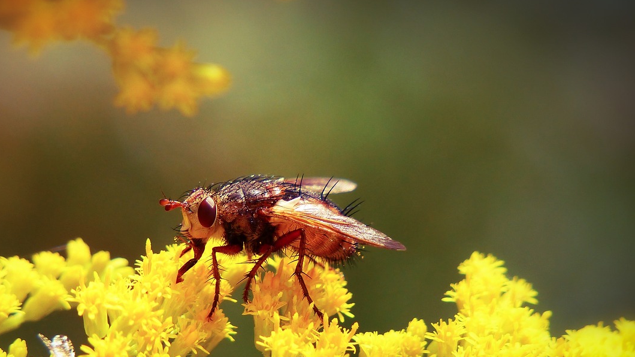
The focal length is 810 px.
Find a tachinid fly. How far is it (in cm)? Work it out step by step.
Location: (272, 223)
Edge pixels: (160, 202), (404, 246)
Apparent span = √((404 − 160)² + (246 − 202)²) = 248 px
True span ≈ 1.4 cm
Depth = focal length × true span / apparent span = 810 × 1.4 / 248 = 4.6 cm
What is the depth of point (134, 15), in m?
0.037
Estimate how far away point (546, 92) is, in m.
0.044
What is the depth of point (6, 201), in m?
0.036
